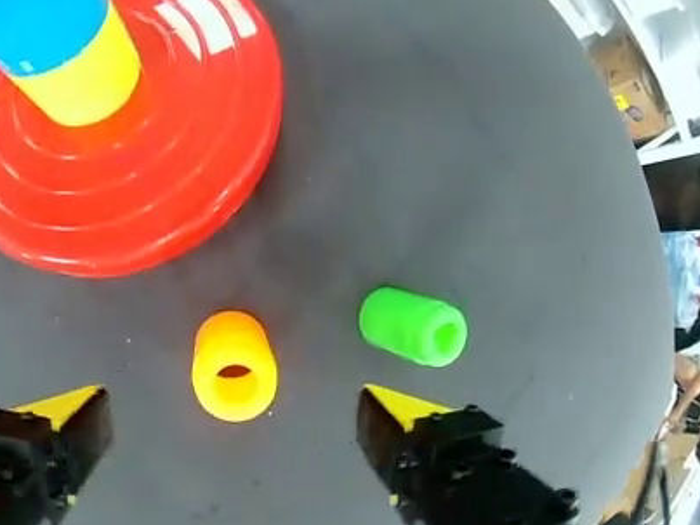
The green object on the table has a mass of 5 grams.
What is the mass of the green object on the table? 5 grams
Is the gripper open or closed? The gripper is open.
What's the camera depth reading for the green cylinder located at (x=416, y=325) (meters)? 0.134 metres
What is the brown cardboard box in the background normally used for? Storing or transporting items
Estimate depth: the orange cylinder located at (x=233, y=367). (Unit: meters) 0.114 metres
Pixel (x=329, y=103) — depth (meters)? 0.171 metres
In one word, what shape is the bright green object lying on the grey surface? Cylinder
